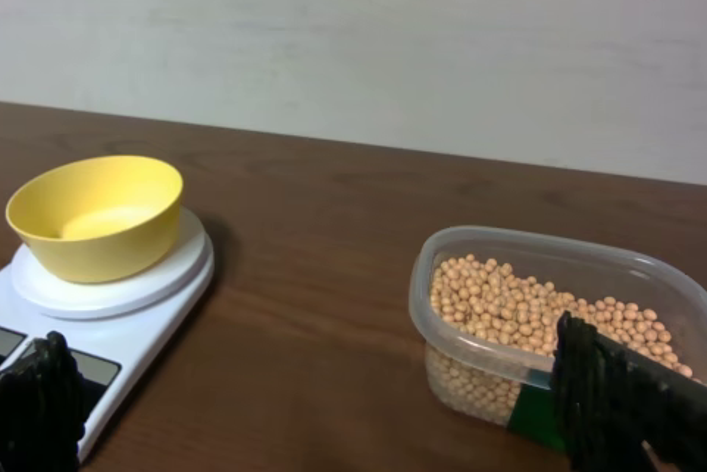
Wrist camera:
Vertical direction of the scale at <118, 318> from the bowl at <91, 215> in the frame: down
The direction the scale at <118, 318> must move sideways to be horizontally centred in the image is right.
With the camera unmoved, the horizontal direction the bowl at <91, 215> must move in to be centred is right.
